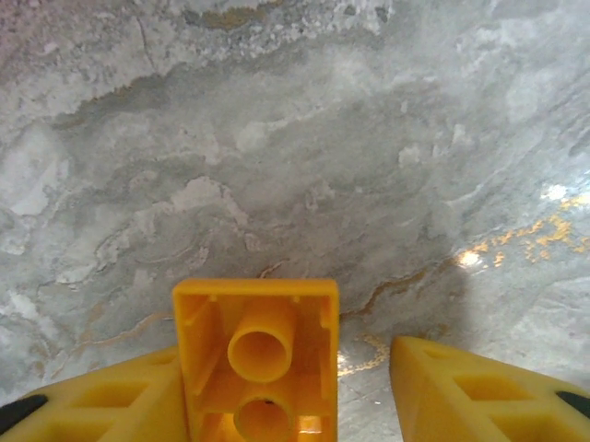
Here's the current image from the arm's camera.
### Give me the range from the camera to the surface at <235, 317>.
roughly 8.2 cm

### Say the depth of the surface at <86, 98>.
roughly 8.4 cm

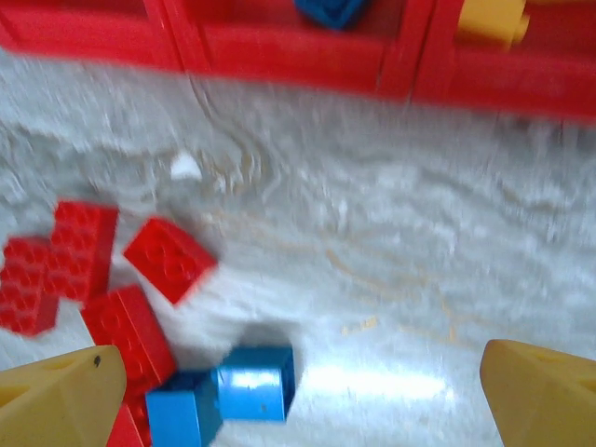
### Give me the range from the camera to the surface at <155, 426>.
roughly 21.2 cm

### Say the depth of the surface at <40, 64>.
roughly 24.9 cm

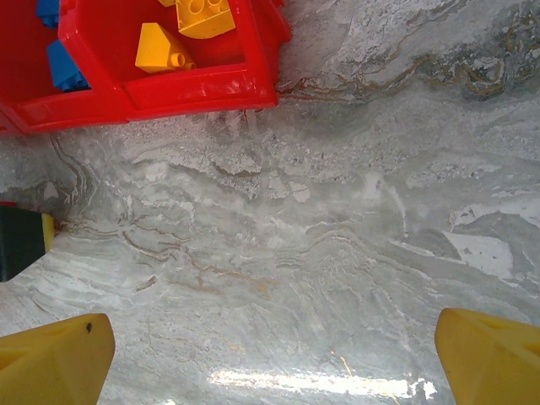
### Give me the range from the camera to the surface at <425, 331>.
roughly 18.7 cm

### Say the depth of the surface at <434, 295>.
roughly 18.6 cm

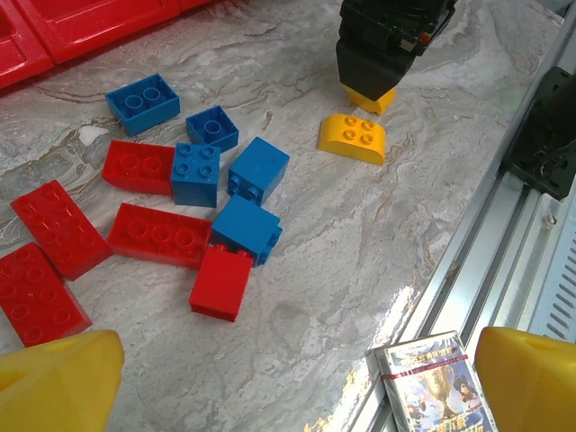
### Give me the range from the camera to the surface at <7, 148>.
roughly 26.7 cm

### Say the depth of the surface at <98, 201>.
roughly 26.4 cm

